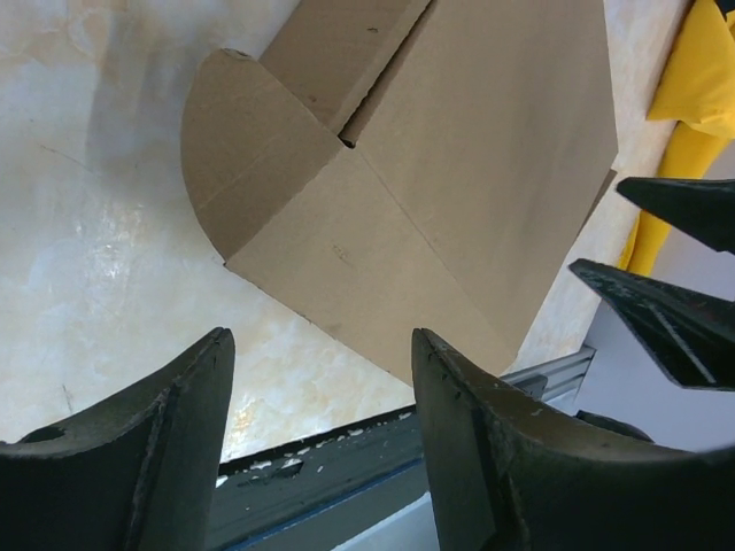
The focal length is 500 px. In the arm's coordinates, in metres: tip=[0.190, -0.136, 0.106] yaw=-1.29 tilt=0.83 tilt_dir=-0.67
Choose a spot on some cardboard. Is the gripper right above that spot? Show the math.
Cardboard: pixel (400, 149)
Going straight down, the gripper lands at: (172, 250)
Offset right in the image ~ 0.062 m
Offset up in the image ~ 0.046 m
Image right, in the arm's axes = (cos(yaw), sin(yaw)) = (cos(-1.29), sin(-1.29)) = (0.277, -0.961)
Image up, in the arm's axes = (-sin(yaw), cos(yaw)) = (0.961, 0.277)
Move = offset right * image right + offset up * image up = 0.062 * (0.277, -0.961) + 0.046 * (0.961, 0.277) = (0.061, -0.047) m
Goal = tip + move = (0.190, -0.136) + (0.061, -0.047) = (0.251, -0.183) m
Distance to move = sqrt(0.061**2 + (-0.047)**2) = 0.077 m
Lined up (within 0.02 m)? 0.077 >= 0.02, so no
